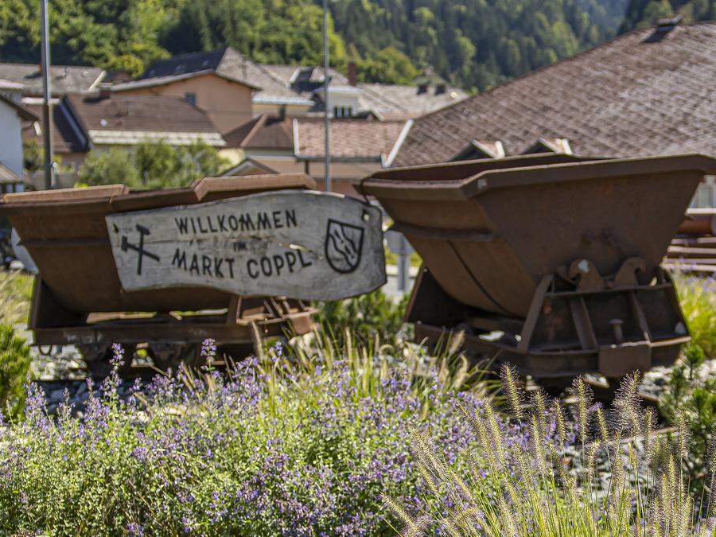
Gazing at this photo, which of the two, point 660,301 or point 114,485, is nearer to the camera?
point 114,485

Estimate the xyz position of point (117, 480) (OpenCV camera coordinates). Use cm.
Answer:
(-104, 92, 444)

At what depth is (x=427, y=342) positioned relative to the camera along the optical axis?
326 inches

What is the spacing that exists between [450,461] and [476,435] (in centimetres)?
20

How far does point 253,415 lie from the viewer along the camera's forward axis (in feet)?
16.0

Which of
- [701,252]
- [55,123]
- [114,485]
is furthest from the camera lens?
[55,123]

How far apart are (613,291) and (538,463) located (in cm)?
406

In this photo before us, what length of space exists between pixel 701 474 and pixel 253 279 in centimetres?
347

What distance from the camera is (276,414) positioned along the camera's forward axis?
5.07m

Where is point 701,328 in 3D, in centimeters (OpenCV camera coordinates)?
(325, 56, 972)

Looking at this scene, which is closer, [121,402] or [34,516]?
[34,516]

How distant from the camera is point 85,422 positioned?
4971 mm

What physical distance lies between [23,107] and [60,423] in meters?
54.9

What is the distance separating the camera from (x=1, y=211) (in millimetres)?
8122

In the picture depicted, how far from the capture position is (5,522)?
4225mm

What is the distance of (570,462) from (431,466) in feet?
7.71

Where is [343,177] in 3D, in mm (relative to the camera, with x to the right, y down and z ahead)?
(-695, -4290, 48595)

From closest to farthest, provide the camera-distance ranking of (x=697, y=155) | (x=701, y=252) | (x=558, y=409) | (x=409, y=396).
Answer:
(x=558, y=409), (x=409, y=396), (x=697, y=155), (x=701, y=252)

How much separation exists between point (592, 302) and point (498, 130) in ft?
83.1

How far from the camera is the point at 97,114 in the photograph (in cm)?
6515

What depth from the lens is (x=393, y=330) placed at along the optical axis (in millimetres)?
9742

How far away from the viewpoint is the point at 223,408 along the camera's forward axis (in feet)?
15.8

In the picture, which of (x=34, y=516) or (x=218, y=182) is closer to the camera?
(x=34, y=516)
